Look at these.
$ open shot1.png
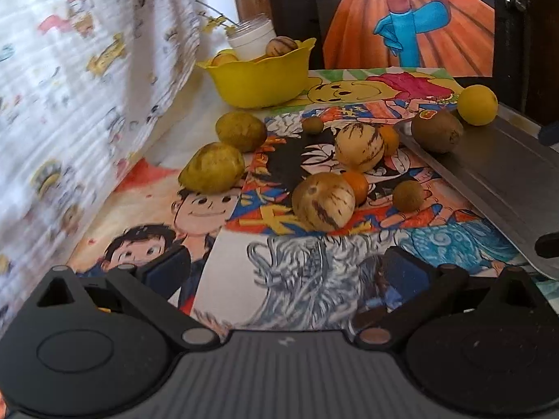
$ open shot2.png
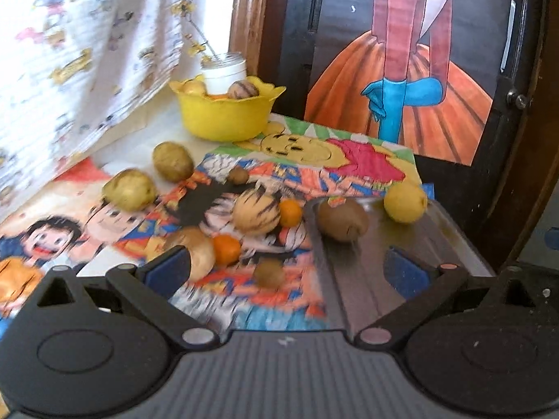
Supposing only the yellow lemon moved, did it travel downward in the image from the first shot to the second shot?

Yes

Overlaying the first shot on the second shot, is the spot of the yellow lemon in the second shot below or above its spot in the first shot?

Below

